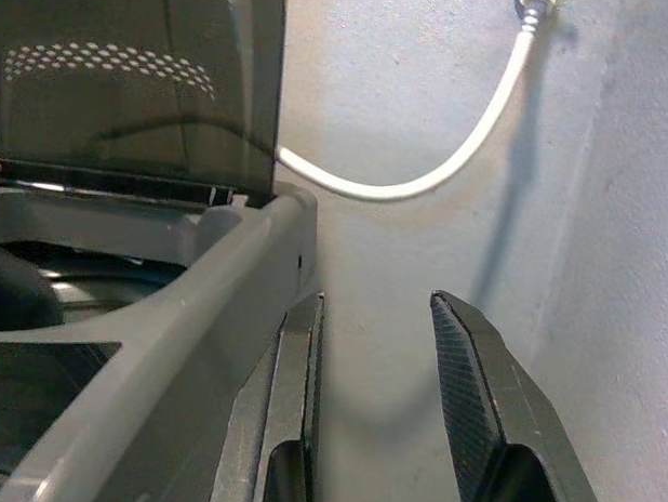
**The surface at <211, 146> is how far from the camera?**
48.2 centimeters

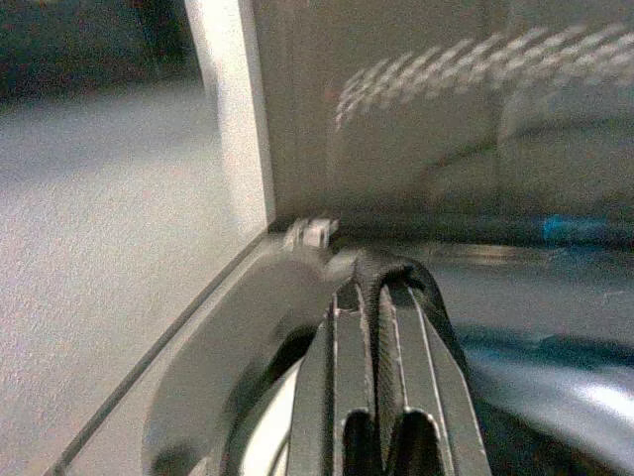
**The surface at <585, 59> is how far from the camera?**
26.8 centimeters

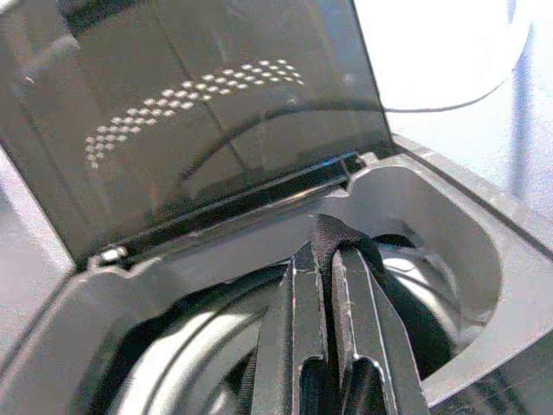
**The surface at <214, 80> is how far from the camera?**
37.4 centimeters

